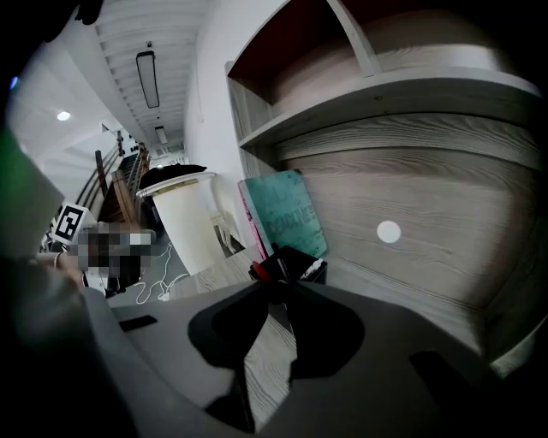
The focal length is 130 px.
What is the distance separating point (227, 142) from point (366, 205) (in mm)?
772

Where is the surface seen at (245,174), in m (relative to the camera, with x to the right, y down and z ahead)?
(-0.086, -0.115, 0.327)

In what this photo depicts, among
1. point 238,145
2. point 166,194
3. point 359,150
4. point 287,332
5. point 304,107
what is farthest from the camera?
point 166,194

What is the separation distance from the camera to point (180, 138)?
3.12 metres

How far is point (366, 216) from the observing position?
0.25 metres

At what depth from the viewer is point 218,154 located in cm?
86.5

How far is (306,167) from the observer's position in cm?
32.5

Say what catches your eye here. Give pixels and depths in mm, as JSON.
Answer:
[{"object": "holder", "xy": [304, 267], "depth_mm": 209}]

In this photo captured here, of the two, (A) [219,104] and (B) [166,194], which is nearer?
(B) [166,194]

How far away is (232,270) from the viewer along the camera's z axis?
0.36 metres

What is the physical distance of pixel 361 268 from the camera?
0.934 feet

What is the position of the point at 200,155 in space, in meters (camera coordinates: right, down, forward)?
(-0.972, -0.800, 1.402)

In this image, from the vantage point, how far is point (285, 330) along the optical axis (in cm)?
18.8

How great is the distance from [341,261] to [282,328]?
0.737 ft

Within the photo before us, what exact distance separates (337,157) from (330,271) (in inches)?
10.62

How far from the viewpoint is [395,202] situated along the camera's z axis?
0.626 ft

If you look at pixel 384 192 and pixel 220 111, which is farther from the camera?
pixel 220 111

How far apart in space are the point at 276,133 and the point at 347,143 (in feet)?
0.47
